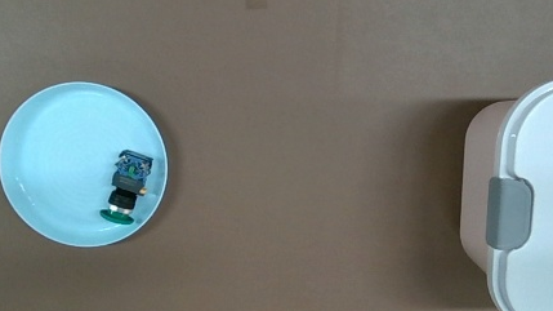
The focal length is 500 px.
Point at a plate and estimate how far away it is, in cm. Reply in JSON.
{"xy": [63, 141], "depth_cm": 56.3}
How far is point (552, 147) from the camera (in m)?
0.433
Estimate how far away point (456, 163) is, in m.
0.590
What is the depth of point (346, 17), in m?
0.559
